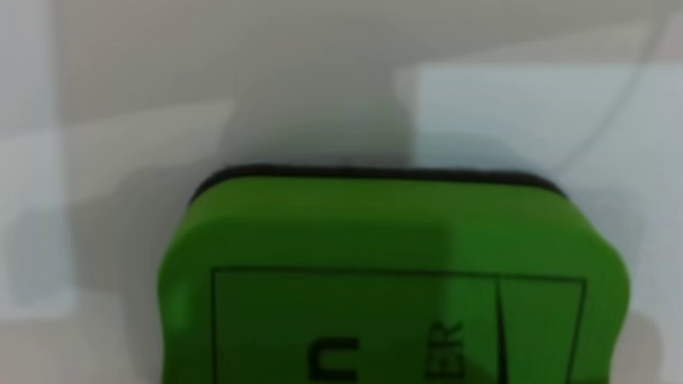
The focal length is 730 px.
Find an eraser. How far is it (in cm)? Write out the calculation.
Pixel: (393, 362)
Endpoints: (164, 355), (612, 355)
Size in the image = 612 - 164 = 448 px
Physical size ≈ 5.3 cm
Depth = focal length · physical size / size in the image = 730 · 5.3 / 448 = 8.6 cm
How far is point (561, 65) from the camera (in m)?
0.093
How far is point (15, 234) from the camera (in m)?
0.103
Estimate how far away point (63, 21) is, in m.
0.089
